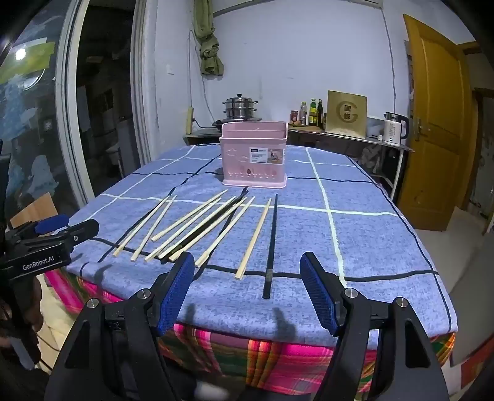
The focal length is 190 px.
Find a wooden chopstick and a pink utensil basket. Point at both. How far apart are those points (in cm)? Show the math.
Wooden chopstick: pixel (150, 233), depth ≈ 28.1 cm
Pink utensil basket: pixel (253, 146), depth ≈ 38.5 cm
Offset in the image plane ≈ 24.1 cm
Depth offset = 38.5 - 28.1 = 10.4 cm
Distance = √(offset in the image plane² + depth offset²) = √(24.1² + 10.4²) = 26.2 cm
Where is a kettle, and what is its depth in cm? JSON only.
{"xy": [393, 128], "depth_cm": 94.8}
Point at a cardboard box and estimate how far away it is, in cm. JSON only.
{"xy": [347, 109], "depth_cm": 102.8}
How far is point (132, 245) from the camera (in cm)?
25.6
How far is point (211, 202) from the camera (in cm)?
36.9
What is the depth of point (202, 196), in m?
0.39
